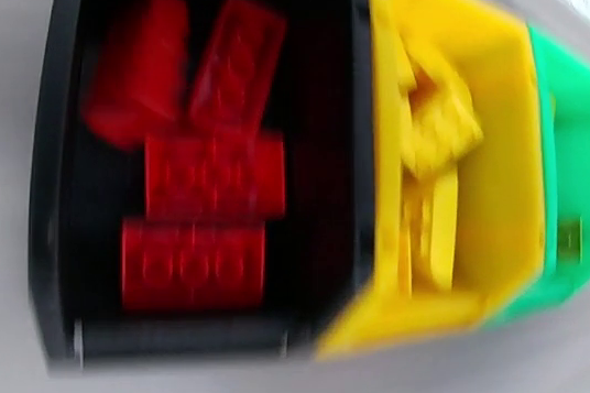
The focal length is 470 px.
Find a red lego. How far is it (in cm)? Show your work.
Position in the image: (179, 268)
Edges: (122, 265), (263, 265)
Span in the image = 263 - 122 = 141 px
Real span: about 6.1 cm
Depth = focal length * real span / span in the image = 470 * 6.1 / 141 = 20.3 cm
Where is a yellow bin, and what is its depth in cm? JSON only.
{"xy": [494, 244], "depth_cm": 23.2}
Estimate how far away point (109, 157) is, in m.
0.205
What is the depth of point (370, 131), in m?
0.165
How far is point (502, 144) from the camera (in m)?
0.225
